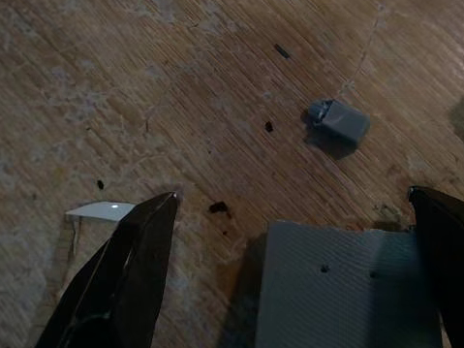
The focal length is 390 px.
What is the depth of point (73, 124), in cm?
12.3
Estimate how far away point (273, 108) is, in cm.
12.8
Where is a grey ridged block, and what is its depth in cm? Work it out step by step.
Position in the image: (349, 316)
Endpoints: (261, 303), (433, 303)
Size in pixels = 433 − 261 = 172 px
Real size ≈ 4.1 cm
Depth = focal length × real size ÷ size in pixels = 390 × 4.1 ÷ 172 = 9.3 cm
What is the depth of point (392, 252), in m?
0.094
